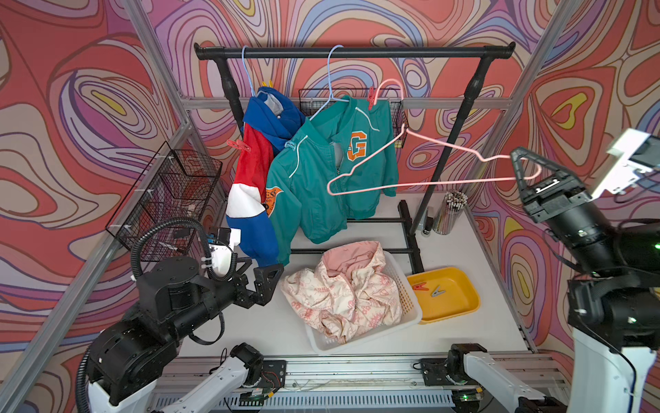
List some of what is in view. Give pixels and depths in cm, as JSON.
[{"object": "red clothespin on pink jacket", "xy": [420, 286], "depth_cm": 91.8}, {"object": "white perforated plastic basket", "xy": [411, 315], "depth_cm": 79.7}, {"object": "black clothes rack", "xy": [413, 227], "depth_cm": 99.4}, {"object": "cup of pencils", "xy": [454, 202], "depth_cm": 94.9}, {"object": "yellow plastic tray", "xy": [440, 294], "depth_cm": 90.7}, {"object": "small black bottle", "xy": [429, 223], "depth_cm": 105.5}]
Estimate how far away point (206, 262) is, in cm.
42.0
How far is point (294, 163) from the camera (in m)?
0.64
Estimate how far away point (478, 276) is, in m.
0.95
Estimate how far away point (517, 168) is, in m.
0.38
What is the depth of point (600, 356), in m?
0.32
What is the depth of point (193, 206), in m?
0.83
